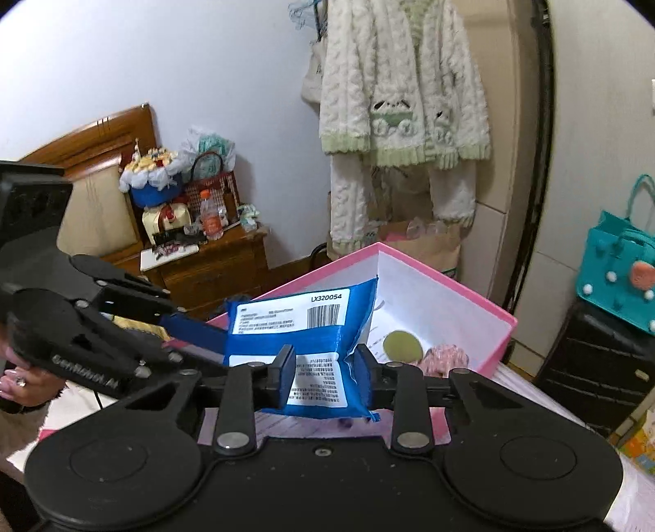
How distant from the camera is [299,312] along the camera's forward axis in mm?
172

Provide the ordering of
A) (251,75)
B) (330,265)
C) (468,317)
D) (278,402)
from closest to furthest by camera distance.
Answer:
(278,402) → (468,317) → (330,265) → (251,75)

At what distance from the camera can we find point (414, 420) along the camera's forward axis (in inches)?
2.53

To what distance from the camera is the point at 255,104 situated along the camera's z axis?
1127 mm

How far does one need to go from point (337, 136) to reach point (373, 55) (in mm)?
253

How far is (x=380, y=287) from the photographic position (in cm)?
41.9

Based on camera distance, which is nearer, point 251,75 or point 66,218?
point 66,218

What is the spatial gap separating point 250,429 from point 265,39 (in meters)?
1.424

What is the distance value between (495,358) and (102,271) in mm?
339

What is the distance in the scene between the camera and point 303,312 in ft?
0.558

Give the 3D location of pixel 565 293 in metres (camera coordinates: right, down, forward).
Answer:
(0.778, 0.029, 0.748)

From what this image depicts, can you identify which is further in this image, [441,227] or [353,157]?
[441,227]

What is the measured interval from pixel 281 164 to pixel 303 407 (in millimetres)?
1342

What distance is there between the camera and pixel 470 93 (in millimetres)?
724

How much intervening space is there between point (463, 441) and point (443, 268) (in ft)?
3.614

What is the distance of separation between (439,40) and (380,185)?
800mm

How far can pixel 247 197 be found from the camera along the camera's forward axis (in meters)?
1.332

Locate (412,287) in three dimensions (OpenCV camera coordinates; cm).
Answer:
(11.1, 0.3, 36.4)

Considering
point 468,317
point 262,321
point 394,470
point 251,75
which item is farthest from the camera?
point 251,75

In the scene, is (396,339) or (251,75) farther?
(251,75)

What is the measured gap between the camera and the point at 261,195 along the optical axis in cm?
136.1

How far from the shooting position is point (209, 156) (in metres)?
1.051

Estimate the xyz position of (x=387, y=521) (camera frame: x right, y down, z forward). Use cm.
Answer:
(1.0, 3.7, 3.6)
